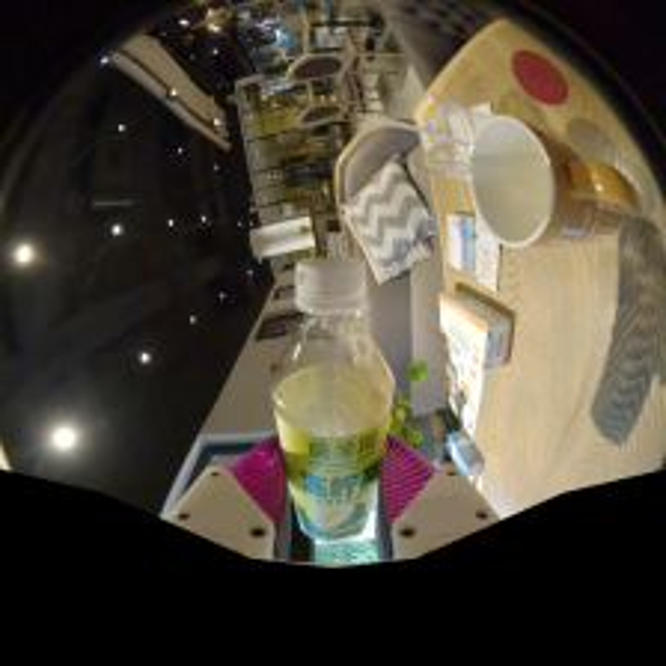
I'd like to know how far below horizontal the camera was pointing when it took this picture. 0 deg
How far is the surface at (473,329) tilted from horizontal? 3 deg
